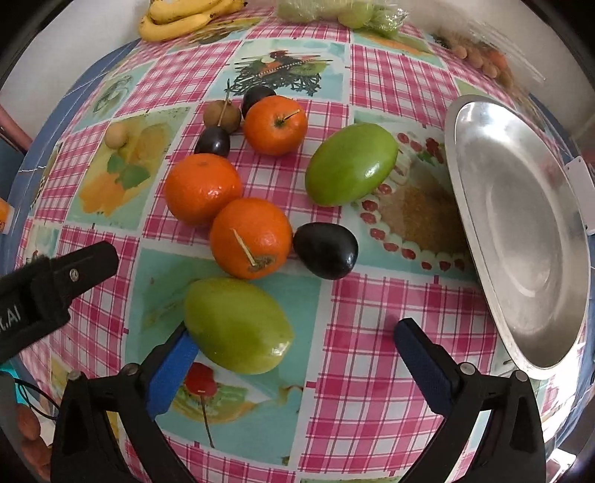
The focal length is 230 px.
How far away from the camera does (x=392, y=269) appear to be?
117 mm

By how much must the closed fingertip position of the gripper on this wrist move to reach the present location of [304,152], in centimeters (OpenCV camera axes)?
(0.4, -10.2, 0.5)

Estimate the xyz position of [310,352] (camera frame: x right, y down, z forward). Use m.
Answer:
(0.007, 0.049, 0.109)

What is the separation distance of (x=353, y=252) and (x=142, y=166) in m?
0.165

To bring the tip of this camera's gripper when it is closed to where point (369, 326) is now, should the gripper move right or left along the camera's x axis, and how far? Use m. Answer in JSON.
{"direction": "right", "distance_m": 0.037}

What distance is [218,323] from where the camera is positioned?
0.081m

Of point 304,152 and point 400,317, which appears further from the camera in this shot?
point 304,152

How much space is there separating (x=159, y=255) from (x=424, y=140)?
7.86 inches

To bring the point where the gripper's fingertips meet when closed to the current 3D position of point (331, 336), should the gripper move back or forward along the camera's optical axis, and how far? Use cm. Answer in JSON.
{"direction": "back", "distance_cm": 1.9}

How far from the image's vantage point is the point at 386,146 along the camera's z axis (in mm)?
99

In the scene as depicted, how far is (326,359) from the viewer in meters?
0.108

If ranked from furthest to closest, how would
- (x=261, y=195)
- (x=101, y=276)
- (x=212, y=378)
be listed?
(x=261, y=195)
(x=212, y=378)
(x=101, y=276)

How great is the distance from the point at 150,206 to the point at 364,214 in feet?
0.454

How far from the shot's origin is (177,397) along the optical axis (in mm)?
102

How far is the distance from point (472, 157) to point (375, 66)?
127 millimetres

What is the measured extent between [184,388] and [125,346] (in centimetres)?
5.0

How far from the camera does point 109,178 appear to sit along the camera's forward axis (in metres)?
0.138

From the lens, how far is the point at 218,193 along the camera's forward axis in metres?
0.098

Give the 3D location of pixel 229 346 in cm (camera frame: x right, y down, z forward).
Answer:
(-2.6, 3.5, 8.0)

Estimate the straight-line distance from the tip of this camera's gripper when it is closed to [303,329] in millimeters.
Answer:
18

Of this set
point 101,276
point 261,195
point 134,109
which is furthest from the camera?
point 134,109

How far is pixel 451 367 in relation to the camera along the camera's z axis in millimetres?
62

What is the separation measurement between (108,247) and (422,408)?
0.196m

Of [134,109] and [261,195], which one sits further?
[134,109]

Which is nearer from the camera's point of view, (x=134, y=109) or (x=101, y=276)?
(x=101, y=276)

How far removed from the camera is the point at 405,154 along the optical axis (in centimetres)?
13.3

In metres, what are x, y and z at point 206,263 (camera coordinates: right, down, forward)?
(-0.050, 0.004, 0.120)
